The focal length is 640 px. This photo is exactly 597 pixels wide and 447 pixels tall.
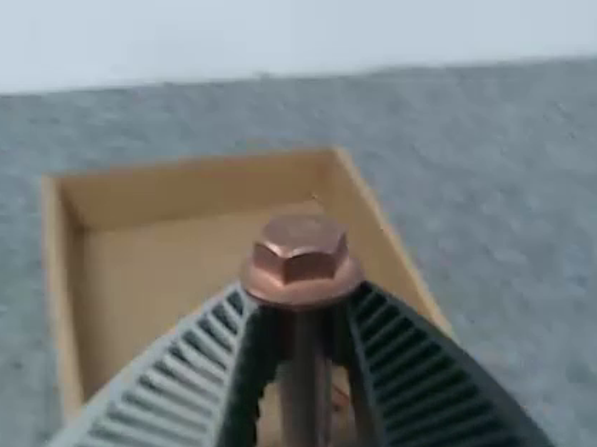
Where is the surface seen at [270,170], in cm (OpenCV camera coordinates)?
(-1.9, -3.7, 44.2)

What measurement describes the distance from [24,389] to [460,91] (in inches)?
17.17

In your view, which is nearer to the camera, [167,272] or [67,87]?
[167,272]

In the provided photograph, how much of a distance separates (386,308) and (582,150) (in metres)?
0.499

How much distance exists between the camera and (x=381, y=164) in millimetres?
503

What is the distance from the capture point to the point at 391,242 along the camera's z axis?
39.2 centimetres

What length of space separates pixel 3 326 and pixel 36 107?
0.212 metres

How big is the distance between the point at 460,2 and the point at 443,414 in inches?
22.97

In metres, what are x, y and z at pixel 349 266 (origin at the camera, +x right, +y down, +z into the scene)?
(0.009, 0.008, 0.118)

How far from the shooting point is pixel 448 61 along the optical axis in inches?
25.54

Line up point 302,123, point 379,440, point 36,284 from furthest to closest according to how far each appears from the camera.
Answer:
1. point 302,123
2. point 36,284
3. point 379,440

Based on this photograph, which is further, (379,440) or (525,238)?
(525,238)

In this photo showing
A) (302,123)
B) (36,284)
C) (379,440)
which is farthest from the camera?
(302,123)

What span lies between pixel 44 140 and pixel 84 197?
114 millimetres

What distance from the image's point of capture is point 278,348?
0.123 meters

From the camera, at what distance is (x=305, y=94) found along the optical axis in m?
0.575

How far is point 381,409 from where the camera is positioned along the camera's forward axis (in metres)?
0.091

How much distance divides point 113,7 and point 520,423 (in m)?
0.503

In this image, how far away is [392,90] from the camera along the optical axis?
1.913 ft

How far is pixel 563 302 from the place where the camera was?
41.6cm

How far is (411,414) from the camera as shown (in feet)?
0.293

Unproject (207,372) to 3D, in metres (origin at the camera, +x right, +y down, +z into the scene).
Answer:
(-0.013, 0.022, 0.098)

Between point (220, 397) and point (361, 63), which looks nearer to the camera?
point (220, 397)
